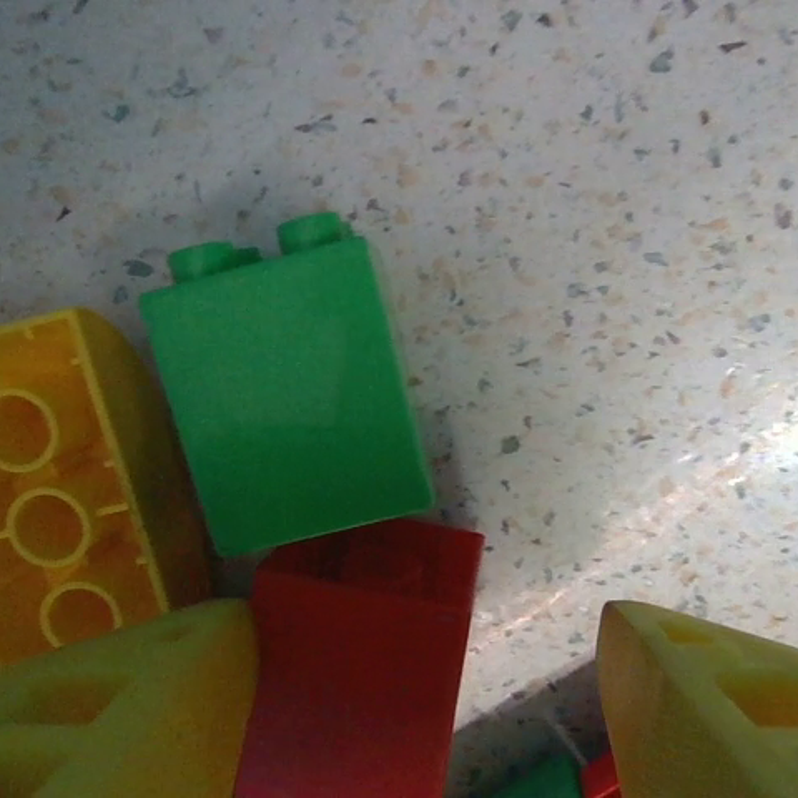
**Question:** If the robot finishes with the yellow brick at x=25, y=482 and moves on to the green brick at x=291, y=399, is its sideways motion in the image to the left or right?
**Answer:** Right

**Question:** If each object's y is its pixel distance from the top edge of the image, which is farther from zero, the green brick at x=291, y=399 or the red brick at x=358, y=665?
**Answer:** The red brick

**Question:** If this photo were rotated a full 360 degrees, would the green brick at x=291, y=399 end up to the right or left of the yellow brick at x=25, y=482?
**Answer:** Right

